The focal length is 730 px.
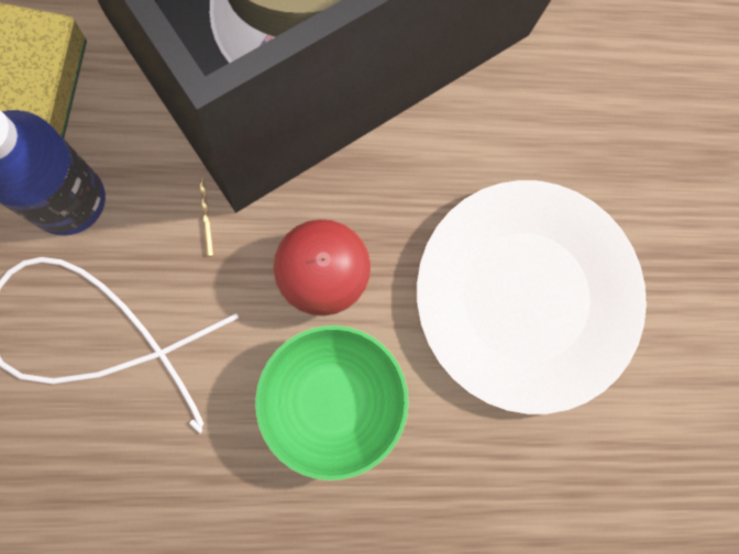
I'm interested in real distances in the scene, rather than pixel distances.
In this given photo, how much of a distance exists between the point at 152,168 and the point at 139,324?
12.6 cm

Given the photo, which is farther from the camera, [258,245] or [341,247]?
[258,245]

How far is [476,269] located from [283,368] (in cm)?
17.6

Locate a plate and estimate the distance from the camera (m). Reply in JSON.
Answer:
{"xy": [531, 297], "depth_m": 0.597}

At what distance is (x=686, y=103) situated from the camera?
0.642m

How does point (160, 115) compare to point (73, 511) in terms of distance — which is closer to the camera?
point (73, 511)

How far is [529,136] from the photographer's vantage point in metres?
0.623

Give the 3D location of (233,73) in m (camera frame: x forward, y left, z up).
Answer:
(0.378, 0.070, 0.106)

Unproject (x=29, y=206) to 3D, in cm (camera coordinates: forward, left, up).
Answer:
(48.7, 22.5, 4.7)

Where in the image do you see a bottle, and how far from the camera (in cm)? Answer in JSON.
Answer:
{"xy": [29, 168], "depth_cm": 45.9}

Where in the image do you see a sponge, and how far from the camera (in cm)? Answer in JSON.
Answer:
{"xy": [26, 63], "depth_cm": 55.6}

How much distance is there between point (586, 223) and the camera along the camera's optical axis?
600 mm

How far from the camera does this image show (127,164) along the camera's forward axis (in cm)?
58.8

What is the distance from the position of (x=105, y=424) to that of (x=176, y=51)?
1.006 ft

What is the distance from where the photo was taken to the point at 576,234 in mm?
603

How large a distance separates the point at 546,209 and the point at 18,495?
1.520 feet

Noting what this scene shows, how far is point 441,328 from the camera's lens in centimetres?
57.5

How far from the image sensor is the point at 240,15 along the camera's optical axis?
487 millimetres

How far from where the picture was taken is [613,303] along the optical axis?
59.5 cm
